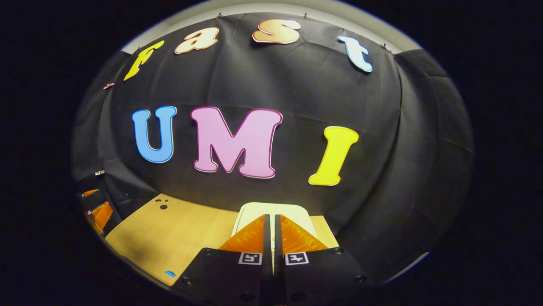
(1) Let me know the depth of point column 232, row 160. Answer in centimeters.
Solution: Roughly 52.5cm
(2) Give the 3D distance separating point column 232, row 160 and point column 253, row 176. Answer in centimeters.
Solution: Roughly 11.4cm
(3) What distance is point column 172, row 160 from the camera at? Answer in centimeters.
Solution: Roughly 52.5cm
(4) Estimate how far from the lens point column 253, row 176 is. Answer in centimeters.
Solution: Roughly 55.8cm
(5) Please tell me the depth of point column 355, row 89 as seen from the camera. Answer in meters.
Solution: Roughly 0.409m
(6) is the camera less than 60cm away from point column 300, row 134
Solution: Yes
